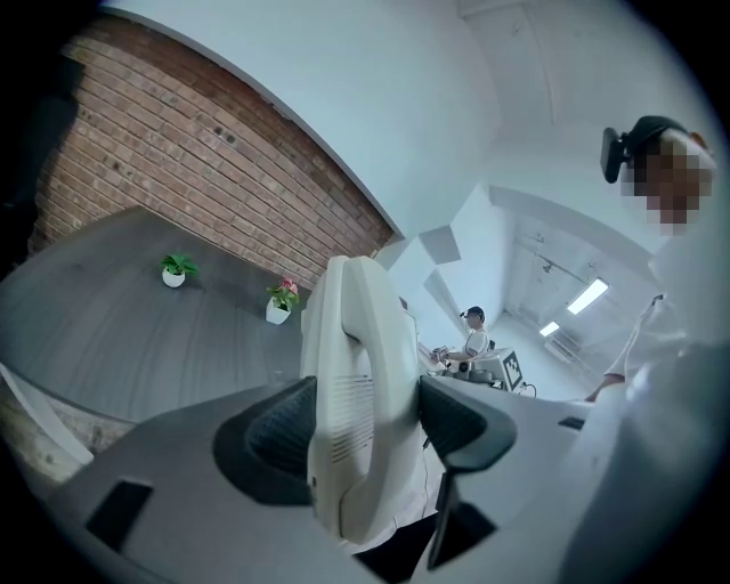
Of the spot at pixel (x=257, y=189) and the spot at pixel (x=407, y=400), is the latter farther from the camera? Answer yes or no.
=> No.
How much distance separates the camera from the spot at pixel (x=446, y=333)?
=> 296.3 cm.
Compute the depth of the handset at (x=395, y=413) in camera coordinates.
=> 7.2 cm.
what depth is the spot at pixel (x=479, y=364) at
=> 23.7 cm.
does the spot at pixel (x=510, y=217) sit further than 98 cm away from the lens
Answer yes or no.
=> Yes.
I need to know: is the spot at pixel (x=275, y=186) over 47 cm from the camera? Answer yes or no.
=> Yes.
